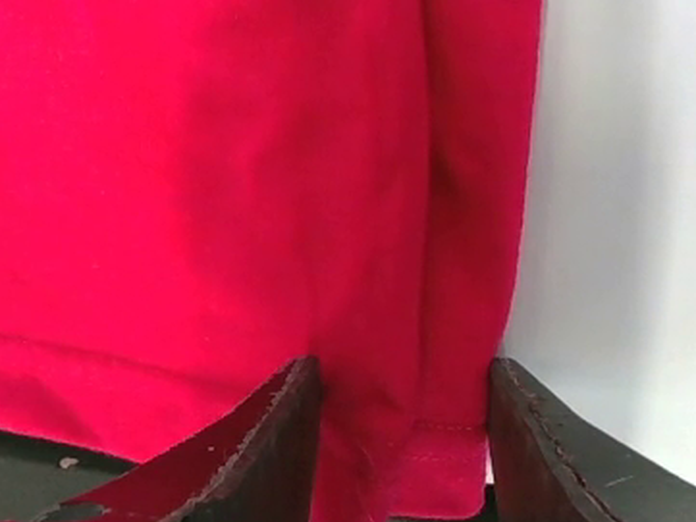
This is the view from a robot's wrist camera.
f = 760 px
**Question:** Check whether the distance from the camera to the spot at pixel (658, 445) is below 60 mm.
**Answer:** No.

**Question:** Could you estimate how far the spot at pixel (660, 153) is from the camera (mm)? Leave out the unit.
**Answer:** 128

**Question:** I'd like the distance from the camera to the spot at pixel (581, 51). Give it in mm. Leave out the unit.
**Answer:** 128

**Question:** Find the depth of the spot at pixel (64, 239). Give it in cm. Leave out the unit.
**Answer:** 17.8

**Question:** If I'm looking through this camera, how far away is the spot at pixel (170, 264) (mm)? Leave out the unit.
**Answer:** 168

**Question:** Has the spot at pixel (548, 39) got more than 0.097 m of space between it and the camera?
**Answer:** Yes.

